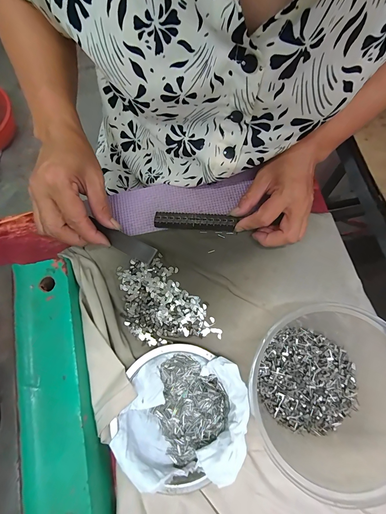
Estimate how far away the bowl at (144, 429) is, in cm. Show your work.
Endpoints: (165, 346), (165, 492)
True size: about 14.2 cm
Size in the image = 492 - 346 = 146 px
Focal length: about 250 px
Distance from the camera = focal length * true size / size in the image = 250 * 14.2 / 146 = 24.3 cm
